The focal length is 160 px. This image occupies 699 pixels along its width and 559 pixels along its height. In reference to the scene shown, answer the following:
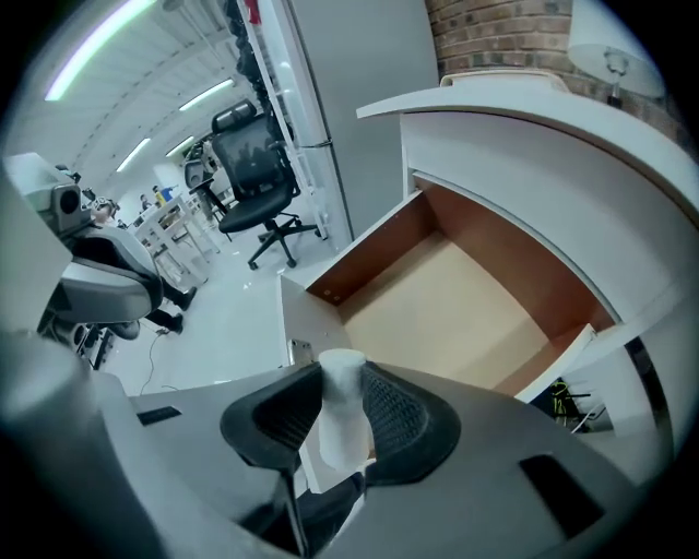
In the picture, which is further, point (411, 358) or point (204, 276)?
point (204, 276)

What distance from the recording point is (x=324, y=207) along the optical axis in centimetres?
89.6

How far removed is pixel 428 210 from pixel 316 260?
968 mm

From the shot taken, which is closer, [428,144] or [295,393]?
[295,393]

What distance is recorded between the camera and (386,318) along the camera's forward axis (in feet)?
0.96

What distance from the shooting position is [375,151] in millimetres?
519

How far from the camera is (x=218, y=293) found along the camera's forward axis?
3.930 feet

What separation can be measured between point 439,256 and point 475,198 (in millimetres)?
149

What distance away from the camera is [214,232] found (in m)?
2.20

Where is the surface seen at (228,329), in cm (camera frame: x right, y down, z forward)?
(-79.8, 33.4, 94.4)

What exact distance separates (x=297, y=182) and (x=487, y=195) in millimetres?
1181

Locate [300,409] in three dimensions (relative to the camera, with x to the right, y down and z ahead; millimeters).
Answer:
(-27, 75, 79)

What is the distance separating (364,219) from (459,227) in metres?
0.53

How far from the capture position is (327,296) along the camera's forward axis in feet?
1.12

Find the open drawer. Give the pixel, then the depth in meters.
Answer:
(460, 312), 0.223 meters

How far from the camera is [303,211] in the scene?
1640 mm

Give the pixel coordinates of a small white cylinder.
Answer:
(339, 431)

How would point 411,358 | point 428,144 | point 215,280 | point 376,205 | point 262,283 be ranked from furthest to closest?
point 215,280 → point 262,283 → point 376,205 → point 411,358 → point 428,144

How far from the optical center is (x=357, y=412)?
102 mm
